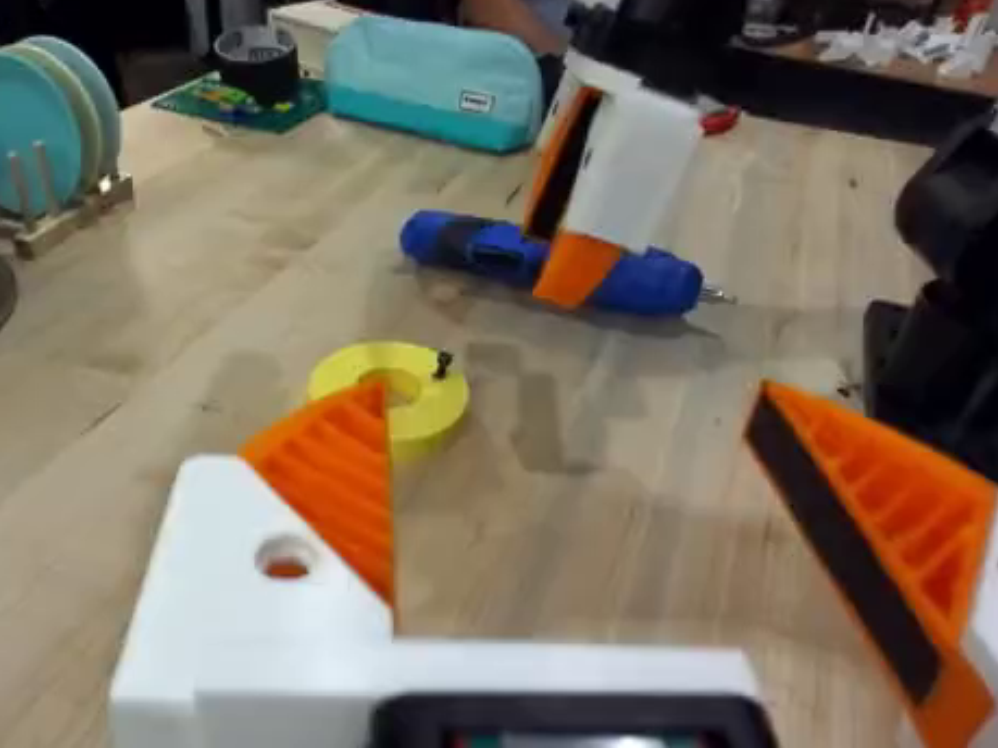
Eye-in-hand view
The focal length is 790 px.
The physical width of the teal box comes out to 0.103 meters.
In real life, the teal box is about 0.225 meters long.
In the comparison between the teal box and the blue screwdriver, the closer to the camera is the blue screwdriver.
